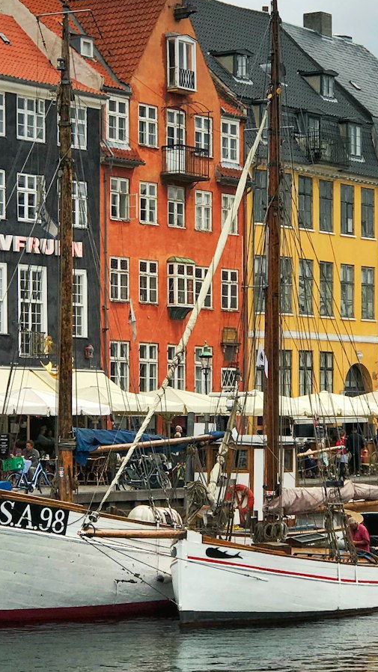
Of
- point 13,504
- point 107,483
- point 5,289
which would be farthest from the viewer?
point 5,289

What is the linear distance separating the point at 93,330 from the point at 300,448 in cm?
925

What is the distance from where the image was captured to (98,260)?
244ft

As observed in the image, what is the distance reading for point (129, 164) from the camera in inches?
2995

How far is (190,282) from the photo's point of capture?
79742mm

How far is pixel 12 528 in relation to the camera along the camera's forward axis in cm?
4431

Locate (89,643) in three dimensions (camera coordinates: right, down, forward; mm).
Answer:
(-2098, 6461, 41709)

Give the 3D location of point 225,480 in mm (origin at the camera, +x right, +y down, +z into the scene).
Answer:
(940, 3711, 50685)

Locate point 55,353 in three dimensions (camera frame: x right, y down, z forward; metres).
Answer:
(-4.70, 0.62, 69.37)

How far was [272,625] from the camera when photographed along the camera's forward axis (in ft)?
151

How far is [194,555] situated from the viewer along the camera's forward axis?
44791mm

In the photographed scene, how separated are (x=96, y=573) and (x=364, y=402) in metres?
29.9

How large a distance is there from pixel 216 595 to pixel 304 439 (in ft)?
34.4

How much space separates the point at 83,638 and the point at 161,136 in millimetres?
39087

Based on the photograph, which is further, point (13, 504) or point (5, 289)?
point (5, 289)

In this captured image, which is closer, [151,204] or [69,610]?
[69,610]

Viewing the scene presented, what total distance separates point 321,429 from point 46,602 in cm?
3547

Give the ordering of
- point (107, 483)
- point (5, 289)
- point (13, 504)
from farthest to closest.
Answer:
1. point (5, 289)
2. point (107, 483)
3. point (13, 504)

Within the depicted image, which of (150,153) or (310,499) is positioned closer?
(310,499)

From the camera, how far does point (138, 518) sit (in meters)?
48.4

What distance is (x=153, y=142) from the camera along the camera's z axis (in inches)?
3087

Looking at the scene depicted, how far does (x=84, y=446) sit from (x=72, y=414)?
500 centimetres

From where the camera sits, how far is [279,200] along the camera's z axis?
52.8 meters
